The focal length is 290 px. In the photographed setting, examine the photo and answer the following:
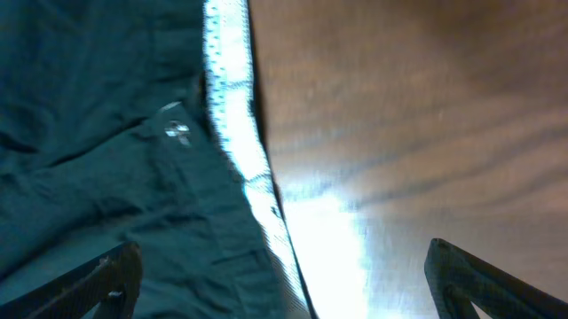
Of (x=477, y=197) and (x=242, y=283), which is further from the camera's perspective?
(x=242, y=283)

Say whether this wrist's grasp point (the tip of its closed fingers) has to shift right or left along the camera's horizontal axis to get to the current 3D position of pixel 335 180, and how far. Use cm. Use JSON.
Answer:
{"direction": "right", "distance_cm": 3.5}

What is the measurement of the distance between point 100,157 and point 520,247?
309mm

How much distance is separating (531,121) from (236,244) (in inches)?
7.90

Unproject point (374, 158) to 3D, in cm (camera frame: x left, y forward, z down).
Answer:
(-5.8, 17.9, 0.0)

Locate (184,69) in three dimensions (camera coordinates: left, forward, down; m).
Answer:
(0.071, 0.209, -0.065)

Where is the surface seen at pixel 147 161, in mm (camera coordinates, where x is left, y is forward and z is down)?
(108, 233, 3)

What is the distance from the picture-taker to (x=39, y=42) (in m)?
0.242

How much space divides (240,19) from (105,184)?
0.598 ft

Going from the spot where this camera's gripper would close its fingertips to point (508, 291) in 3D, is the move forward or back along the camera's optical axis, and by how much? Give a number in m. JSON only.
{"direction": "back", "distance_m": 0.032}

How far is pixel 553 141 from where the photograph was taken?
14.8cm

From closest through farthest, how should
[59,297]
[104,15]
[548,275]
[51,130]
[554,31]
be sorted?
[59,297] < [554,31] < [548,275] < [104,15] < [51,130]

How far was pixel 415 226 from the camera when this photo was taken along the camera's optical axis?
0.179 metres

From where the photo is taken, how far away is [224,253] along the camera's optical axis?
0.229m

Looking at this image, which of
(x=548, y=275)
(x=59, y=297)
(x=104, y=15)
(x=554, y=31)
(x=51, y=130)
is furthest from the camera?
(x=51, y=130)

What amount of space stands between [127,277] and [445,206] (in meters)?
0.168

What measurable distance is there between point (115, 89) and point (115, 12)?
5.8cm

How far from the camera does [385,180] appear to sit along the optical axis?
179 mm

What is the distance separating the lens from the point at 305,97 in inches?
7.27

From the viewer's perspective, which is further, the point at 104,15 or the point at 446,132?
the point at 104,15

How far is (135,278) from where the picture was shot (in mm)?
93

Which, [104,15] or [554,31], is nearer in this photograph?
[554,31]

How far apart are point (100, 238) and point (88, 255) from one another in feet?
0.089

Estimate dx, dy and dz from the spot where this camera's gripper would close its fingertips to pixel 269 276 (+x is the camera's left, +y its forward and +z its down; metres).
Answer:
(0.009, 0.126, 0.056)

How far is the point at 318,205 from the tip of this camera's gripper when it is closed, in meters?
0.105

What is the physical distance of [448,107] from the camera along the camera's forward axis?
160mm

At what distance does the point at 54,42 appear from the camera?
0.238 m
